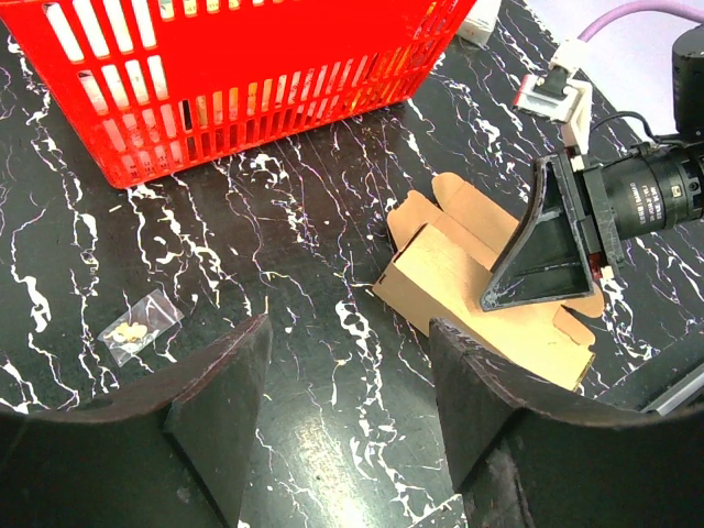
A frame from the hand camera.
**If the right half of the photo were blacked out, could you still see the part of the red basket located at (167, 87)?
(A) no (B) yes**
(B)

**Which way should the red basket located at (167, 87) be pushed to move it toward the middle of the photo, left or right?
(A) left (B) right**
(B)

